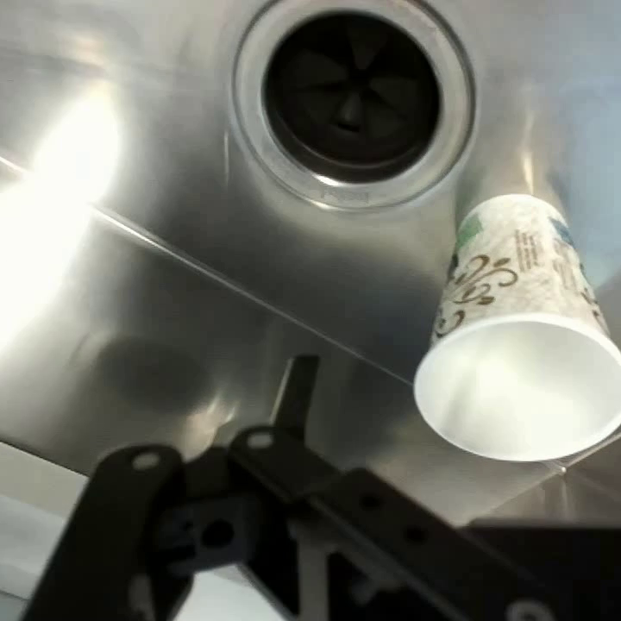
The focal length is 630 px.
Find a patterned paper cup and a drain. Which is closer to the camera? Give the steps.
Patterned paper cup: pixel (516, 285), depth ≈ 25.7 cm
Drain: pixel (354, 95), depth ≈ 32.2 cm
Compare the depths: 25.7 < 32.2
Answer: patterned paper cup
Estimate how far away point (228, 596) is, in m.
0.290
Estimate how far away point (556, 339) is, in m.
0.248
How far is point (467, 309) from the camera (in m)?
0.256
